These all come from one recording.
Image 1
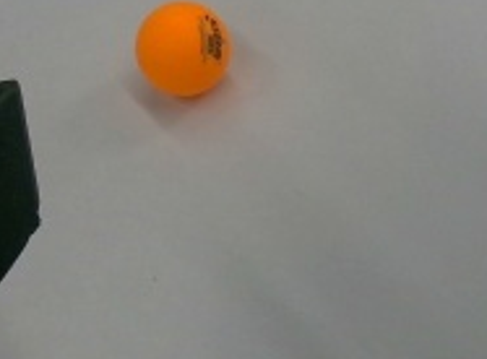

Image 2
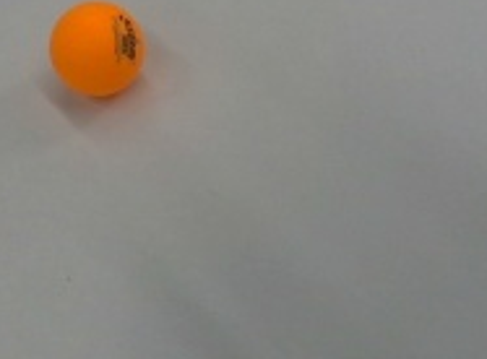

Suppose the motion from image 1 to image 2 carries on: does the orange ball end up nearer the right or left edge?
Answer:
left
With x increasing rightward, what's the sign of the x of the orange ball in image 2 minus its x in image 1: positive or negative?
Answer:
negative
